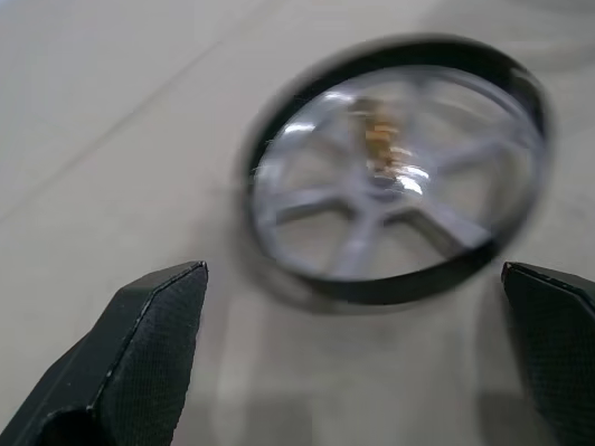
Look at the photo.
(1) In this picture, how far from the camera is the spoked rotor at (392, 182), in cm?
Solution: 12.7 centimeters
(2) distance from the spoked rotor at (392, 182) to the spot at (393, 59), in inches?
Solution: 1.9 inches
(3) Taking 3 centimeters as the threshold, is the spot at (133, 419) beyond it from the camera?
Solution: yes
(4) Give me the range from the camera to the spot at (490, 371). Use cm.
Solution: 9.4 centimeters
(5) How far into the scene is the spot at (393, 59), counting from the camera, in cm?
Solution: 14.8 centimeters
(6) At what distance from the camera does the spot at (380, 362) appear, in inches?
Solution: 4.1 inches
